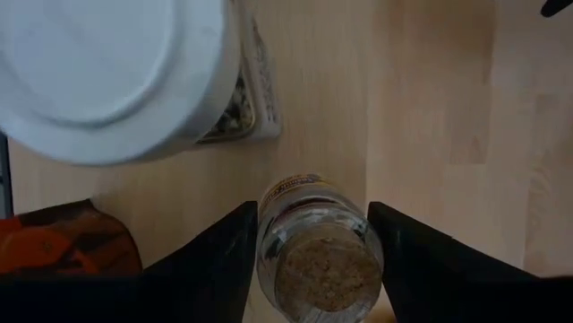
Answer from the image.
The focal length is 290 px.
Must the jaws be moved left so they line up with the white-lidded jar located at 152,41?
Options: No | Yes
Yes
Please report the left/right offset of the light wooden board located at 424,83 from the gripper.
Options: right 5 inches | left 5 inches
right 5 inches
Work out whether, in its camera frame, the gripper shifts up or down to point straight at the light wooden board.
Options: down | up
up
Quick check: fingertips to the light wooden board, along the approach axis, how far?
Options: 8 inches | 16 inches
8 inches
